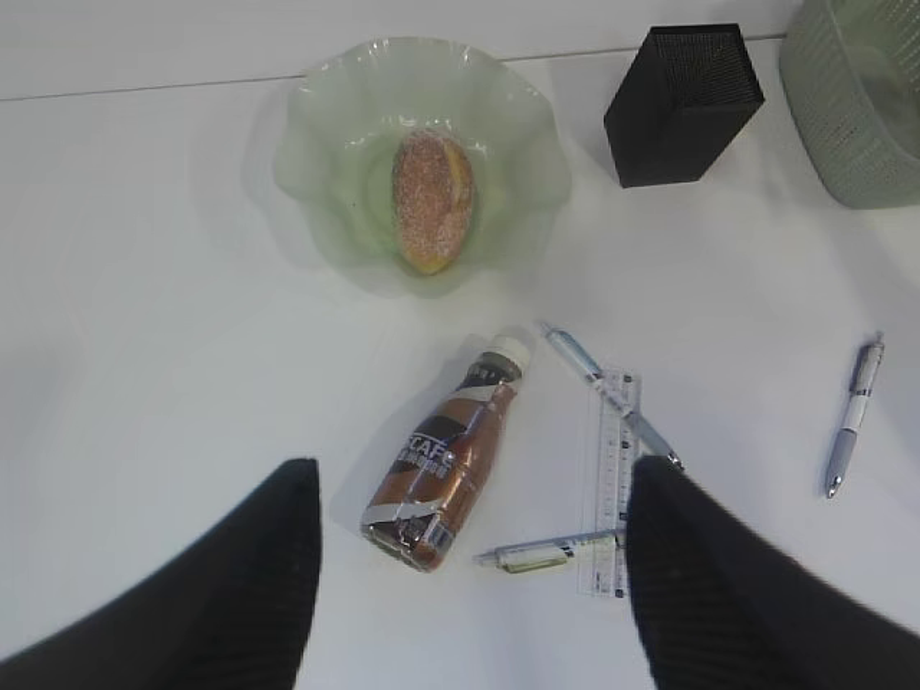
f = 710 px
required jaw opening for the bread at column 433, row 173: 5.7 centimeters
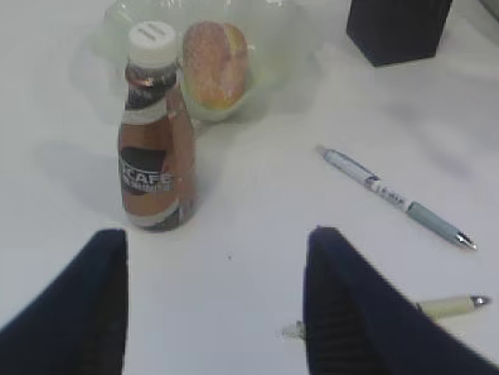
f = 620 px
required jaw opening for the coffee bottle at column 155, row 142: 4.9 centimeters
